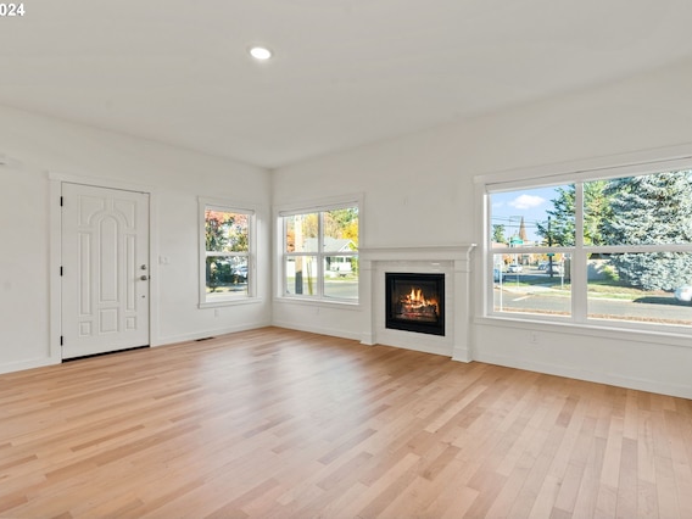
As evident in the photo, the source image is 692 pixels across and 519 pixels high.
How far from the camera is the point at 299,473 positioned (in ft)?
7.03

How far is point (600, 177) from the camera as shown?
3.65m

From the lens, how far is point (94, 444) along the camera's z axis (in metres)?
2.55

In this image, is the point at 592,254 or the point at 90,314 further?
the point at 90,314

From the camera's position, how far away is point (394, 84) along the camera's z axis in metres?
3.60

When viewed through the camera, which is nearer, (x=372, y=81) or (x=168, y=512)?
(x=168, y=512)

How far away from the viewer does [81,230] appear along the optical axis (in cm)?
478

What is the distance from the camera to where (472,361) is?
174 inches

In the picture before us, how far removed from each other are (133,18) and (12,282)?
10.9ft

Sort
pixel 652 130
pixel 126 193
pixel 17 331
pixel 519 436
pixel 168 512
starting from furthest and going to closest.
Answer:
pixel 126 193
pixel 17 331
pixel 652 130
pixel 519 436
pixel 168 512

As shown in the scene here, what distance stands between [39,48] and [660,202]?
5440 mm

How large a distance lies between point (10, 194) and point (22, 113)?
91 cm

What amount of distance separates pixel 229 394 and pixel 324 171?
12.4ft

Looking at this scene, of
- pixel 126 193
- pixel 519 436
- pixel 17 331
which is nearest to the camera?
pixel 519 436

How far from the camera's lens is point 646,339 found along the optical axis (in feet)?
11.0

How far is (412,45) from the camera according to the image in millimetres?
2949

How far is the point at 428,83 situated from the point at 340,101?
94 centimetres

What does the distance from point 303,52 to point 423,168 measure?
2.33m

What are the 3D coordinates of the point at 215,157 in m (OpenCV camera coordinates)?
(-2.08, -1.63, 6.14)

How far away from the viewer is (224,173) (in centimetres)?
626

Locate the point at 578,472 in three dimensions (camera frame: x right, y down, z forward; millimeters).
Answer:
(1323, 1210, 2107)

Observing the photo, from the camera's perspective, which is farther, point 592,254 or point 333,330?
point 333,330

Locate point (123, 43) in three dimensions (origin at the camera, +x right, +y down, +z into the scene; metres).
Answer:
(-1.70, -1.66, 2.96)
